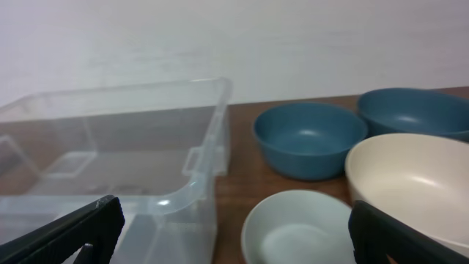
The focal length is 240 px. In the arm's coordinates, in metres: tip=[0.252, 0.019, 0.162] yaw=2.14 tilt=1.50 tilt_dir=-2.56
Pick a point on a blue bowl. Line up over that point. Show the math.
Blue bowl: at (308, 133)
Spot straight below the gripper: below the picture
Gap right in the picture ~ 0.116 m
Gap up in the picture ~ 0.320 m
Picture right, in the arm's axes = (cos(yaw), sin(yaw)) = (cos(2.14), sin(2.14)) = (-0.539, 0.842)
Picture up, in the arm's axes = (-sin(yaw), cos(yaw)) = (-0.842, -0.539)
Move = gap right * picture right + gap up * picture up = 0.116 * (-0.539, 0.842) + 0.320 * (-0.842, -0.539) = (-0.332, -0.075) m
New position = tip + move = (0.252, 0.019) + (-0.332, -0.075) = (-0.080, -0.056) m
Distance to move = sqrt((-0.332)**2 + (-0.075)**2) = 0.340 m
Lined up to begin with (within 0.02 m)? 0.340 >= 0.02, so no
